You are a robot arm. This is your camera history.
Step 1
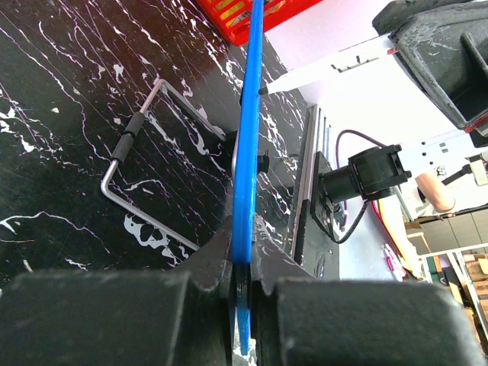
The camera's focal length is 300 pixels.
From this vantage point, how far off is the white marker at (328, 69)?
roughly 14.6 centimeters
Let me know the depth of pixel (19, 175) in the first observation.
roughly 17.8 centimeters
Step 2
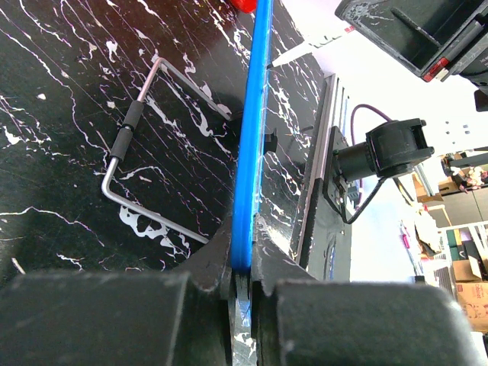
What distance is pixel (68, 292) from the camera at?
roughly 3.4 centimeters
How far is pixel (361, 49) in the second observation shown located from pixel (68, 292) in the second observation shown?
roughly 78.6 centimeters
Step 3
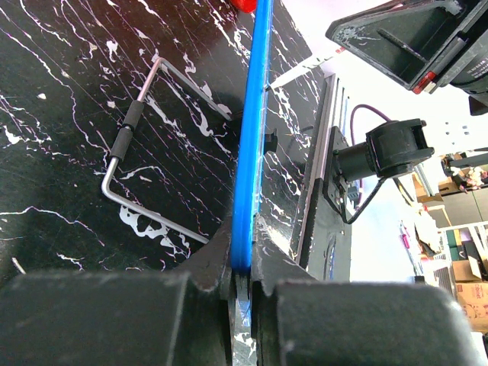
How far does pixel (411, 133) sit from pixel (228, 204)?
roughly 33.3 centimeters
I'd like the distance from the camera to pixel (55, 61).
roughly 21.0 centimeters
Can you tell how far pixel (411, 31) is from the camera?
roughly 23.6 centimeters
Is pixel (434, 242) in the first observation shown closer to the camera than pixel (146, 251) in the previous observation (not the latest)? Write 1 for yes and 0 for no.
0
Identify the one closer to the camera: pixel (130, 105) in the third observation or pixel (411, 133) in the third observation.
pixel (130, 105) in the third observation
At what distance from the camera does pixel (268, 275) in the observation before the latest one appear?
roughly 8.1 centimeters
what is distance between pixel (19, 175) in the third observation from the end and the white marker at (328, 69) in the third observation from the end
roughly 18.8 centimeters
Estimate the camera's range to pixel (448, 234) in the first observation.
roughly 339.1 centimeters
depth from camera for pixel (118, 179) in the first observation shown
roughly 23.3 centimeters
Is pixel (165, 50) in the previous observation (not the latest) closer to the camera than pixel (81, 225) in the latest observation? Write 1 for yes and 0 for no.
0
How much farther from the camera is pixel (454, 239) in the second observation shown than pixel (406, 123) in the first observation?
248.3 centimeters
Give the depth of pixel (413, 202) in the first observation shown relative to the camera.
roughly 145.5 centimeters
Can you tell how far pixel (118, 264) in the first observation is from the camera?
roughly 21.0 centimeters
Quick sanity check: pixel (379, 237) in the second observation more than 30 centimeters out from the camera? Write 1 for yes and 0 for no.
1
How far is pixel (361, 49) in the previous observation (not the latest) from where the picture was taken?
roughly 68.5 centimeters
